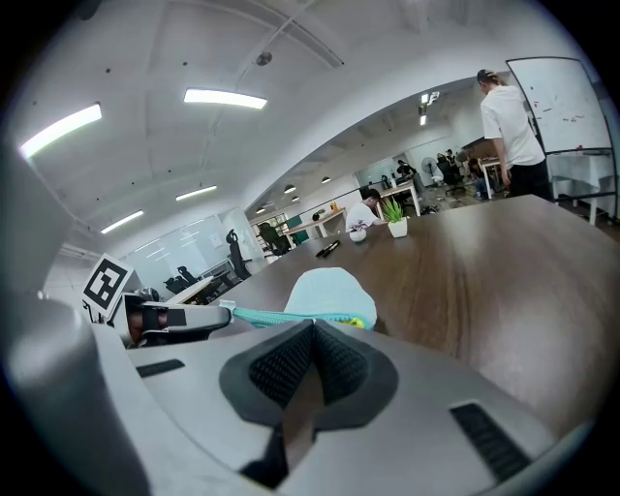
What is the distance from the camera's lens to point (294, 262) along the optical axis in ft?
2.15

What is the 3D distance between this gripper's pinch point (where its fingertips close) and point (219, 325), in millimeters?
120

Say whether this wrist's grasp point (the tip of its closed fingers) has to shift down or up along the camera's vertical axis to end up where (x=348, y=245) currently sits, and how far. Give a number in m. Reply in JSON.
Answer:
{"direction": "up", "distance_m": 0.065}

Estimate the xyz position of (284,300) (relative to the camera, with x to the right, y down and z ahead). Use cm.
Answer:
(-7.6, 13.3, 35.7)

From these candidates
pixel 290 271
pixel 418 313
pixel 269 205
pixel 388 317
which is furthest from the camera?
pixel 269 205

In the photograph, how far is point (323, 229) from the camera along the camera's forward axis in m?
2.36

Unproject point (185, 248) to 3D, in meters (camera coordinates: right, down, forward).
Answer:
(-4.145, -0.011, 3.820)

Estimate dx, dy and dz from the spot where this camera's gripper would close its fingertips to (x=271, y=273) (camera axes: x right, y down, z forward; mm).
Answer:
(-183, 58, 527)

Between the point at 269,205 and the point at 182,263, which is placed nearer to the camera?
the point at 182,263

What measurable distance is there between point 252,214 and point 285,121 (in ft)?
12.33

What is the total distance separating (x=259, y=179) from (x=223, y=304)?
4678 millimetres

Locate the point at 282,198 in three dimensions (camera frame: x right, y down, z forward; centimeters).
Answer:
(-121.3, -193.5, 533.6)

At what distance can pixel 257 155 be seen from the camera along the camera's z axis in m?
3.60

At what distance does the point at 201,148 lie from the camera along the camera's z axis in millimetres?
2666

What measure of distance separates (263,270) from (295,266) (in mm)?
256

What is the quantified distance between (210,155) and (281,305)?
4703 mm

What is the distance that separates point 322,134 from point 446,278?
3232 millimetres

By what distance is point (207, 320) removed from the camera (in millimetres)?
137

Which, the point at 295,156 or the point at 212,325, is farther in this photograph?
the point at 295,156

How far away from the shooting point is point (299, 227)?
2.82 m

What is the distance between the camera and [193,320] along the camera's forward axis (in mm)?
126

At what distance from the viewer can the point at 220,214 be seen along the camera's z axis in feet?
15.48

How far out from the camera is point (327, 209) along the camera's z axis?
9.215 feet

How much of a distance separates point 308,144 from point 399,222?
10.367 feet

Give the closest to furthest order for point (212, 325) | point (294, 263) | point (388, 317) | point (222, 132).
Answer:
point (212, 325)
point (388, 317)
point (294, 263)
point (222, 132)

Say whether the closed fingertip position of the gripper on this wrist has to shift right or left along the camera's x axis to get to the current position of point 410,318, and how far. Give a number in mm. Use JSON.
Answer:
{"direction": "right", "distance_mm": 133}

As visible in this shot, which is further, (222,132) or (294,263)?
(222,132)
